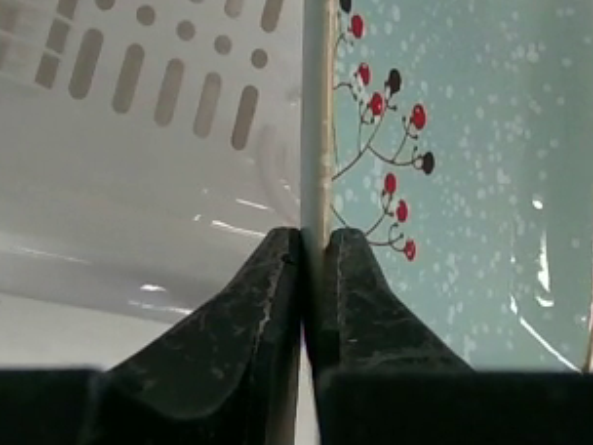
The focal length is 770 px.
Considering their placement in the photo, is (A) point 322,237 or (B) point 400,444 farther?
(A) point 322,237

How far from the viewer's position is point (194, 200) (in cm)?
34.4

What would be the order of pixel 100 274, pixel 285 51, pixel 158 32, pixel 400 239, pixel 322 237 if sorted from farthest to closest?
pixel 285 51 > pixel 158 32 > pixel 100 274 > pixel 400 239 > pixel 322 237

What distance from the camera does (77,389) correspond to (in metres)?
0.04

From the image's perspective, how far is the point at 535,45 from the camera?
21.9cm

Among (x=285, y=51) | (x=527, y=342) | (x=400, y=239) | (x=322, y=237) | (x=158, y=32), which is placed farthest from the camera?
(x=285, y=51)

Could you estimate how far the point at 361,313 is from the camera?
0.10 metres

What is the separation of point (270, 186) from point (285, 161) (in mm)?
14

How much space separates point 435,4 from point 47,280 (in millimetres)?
142

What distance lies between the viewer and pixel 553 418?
0.03 meters

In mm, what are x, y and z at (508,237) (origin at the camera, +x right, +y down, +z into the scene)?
(59, 4, 212)

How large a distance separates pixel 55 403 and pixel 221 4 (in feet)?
1.04

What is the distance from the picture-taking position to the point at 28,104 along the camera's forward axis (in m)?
0.31

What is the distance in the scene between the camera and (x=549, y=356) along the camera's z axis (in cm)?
21.3

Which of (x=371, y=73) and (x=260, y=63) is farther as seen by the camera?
(x=260, y=63)

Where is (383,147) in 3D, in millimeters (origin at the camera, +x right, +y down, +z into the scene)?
(22, -19, 189)

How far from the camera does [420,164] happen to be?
0.645ft

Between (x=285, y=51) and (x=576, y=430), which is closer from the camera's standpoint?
(x=576, y=430)

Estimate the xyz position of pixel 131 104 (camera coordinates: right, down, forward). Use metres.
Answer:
(-0.069, -0.050, 0.324)

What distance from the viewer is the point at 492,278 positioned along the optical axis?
20.7 cm

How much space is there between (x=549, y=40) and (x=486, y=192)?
52 millimetres

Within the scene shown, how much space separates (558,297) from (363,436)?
0.651 ft
